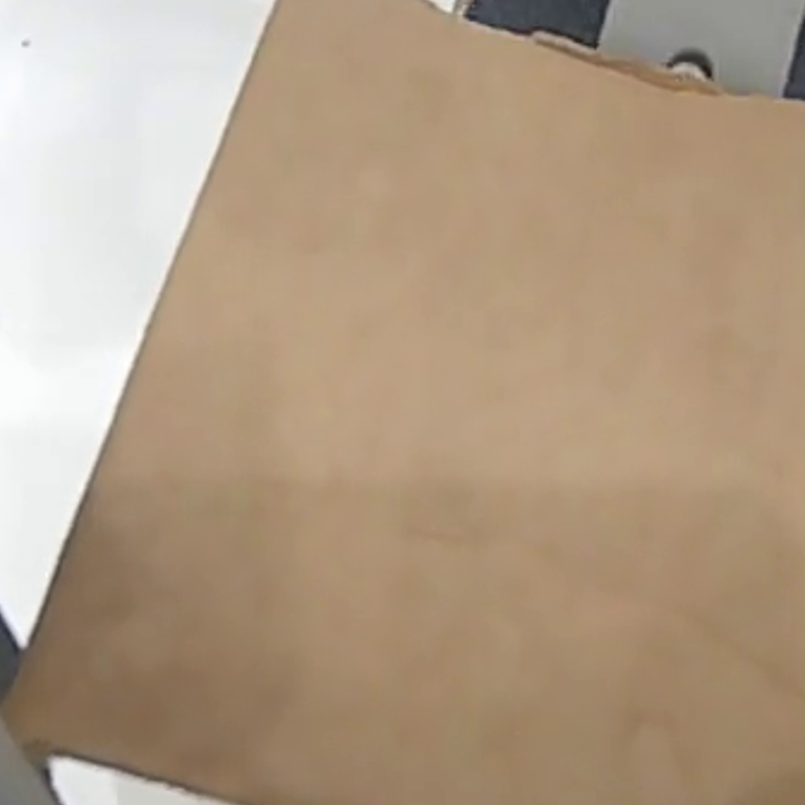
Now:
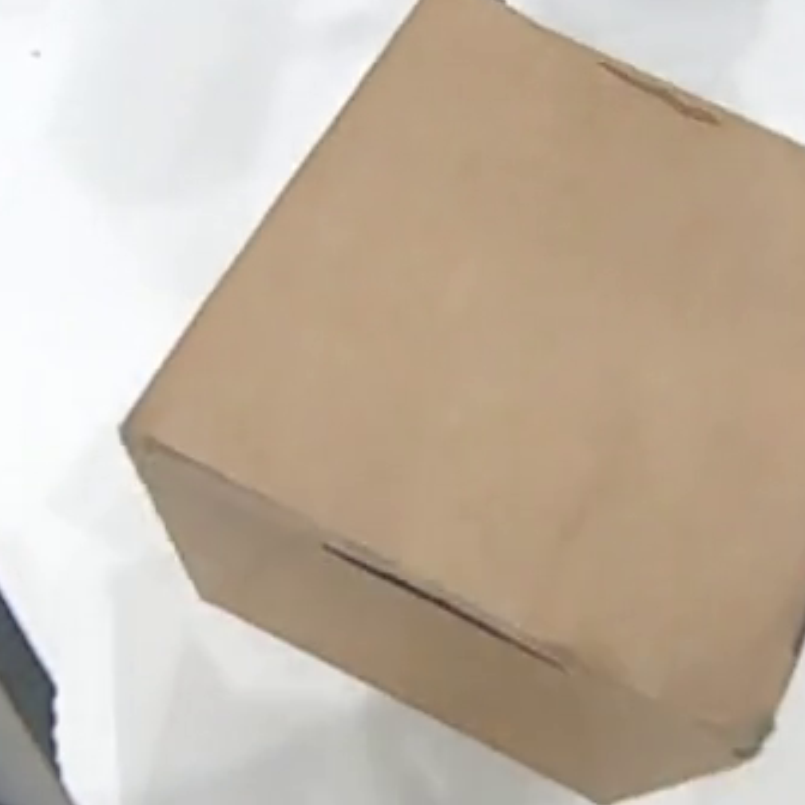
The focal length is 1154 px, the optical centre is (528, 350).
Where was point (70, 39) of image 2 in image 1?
[48, 32]
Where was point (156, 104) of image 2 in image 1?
[145, 104]
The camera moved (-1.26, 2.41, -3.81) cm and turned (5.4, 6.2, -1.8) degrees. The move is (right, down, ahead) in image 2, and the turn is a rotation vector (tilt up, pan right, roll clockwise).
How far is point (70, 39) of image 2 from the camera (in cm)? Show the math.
In image 1: (48, 32)
Lens distortion: small
With the camera's turn undone = (48, 32) rotated by (-5.4, -6.2, 1.8) degrees = (-84, 116)
Shift in x = -84 - 70 = -154 px
Pixels from centre = -84 - 528 = -612 px
Depth = (focal length · move right - pixels from centre · move ahead) / shift = (1154 · (-1.26) - (-612) · (-3.81)) / (-154) = (-1454.04 - 2331.72) / (-154) = -3785.76 / (-154) = 24.6 cm
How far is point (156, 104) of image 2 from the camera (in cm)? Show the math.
In image 1: (145, 104)
Lens distortion: small
With the camera's turn undone = (145, 104) rotated by (-5.4, -6.2, 1.8) degrees = (15, 194)
Shift in x = 15 - 156 = -141 px
Pixels from centre = 15 - 528 = -513 px
Depth = (focal length · move right - pixels from centre · move ahead) / shift = (1154 · (-1.26) - (-513) · (-3.81)) / (-141) = (-1454.04 - 1954.53) / (-141) = -3408.57 / (-141) = 24.2 cm
